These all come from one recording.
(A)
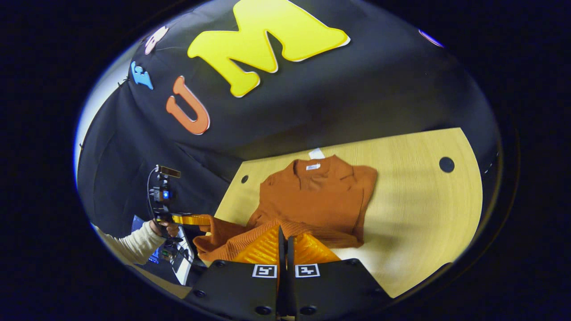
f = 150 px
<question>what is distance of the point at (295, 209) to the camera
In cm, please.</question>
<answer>40.9</answer>
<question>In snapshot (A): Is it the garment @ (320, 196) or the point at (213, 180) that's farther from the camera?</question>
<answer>point at (213, 180)</answer>
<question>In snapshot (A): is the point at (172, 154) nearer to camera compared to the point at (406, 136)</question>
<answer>No.</answer>
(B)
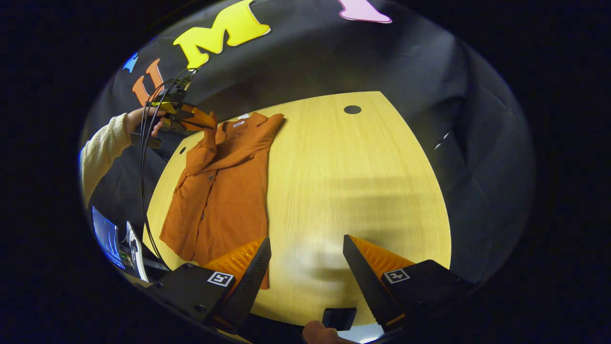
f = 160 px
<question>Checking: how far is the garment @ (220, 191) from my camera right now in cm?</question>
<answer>35.5</answer>
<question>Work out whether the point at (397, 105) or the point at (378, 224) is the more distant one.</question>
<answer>point at (397, 105)</answer>
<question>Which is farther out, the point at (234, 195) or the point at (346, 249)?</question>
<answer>point at (234, 195)</answer>
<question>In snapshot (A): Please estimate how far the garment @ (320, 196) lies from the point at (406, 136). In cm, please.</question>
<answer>36.2</answer>
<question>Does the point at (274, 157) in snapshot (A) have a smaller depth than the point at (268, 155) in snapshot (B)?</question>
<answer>No.</answer>
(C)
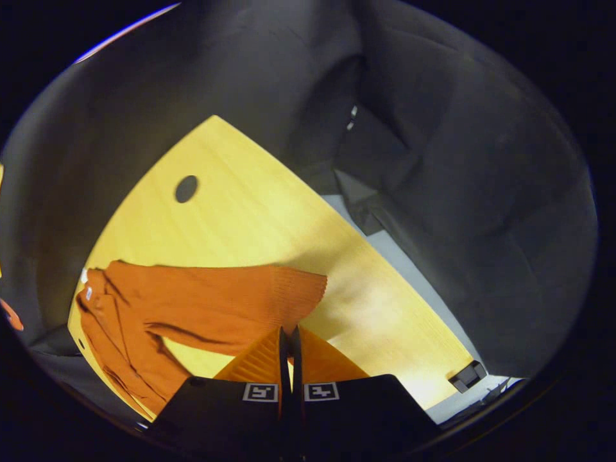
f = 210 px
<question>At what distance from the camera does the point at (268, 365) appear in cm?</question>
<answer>8.4</answer>
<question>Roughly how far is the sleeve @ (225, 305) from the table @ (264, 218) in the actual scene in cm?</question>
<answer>14.2</answer>
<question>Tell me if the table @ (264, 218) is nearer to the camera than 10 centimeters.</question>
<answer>No.</answer>
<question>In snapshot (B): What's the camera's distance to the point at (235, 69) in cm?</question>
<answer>35.7</answer>
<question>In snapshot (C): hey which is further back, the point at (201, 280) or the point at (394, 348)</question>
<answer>point at (201, 280)</answer>
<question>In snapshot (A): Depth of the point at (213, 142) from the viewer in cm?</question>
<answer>62.5</answer>
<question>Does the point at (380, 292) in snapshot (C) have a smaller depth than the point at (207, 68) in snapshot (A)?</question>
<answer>Yes.</answer>
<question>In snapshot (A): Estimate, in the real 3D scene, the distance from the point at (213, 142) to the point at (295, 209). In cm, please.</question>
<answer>51.7</answer>
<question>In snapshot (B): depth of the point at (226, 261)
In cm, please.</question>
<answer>8.8</answer>
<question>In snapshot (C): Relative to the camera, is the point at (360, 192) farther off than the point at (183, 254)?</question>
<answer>Yes.</answer>
